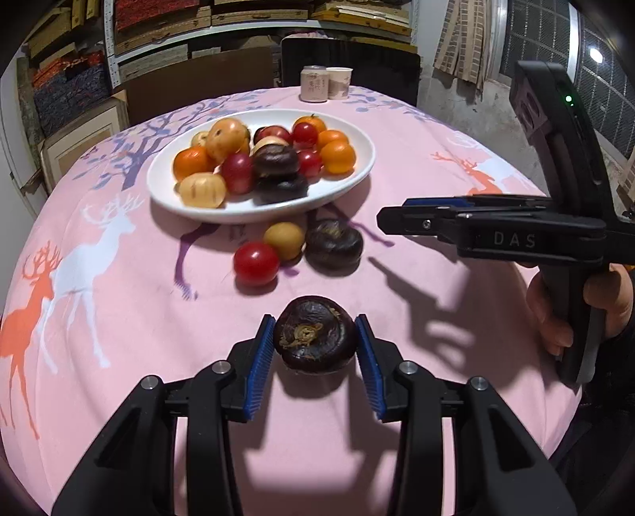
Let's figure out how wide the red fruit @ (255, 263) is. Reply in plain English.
My estimate is 3.1 centimetres.
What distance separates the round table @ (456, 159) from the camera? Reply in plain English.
Roughly 31.3 centimetres.
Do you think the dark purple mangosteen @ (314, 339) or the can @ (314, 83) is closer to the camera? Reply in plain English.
The dark purple mangosteen, I think.
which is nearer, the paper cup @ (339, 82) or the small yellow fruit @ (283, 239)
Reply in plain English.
the small yellow fruit
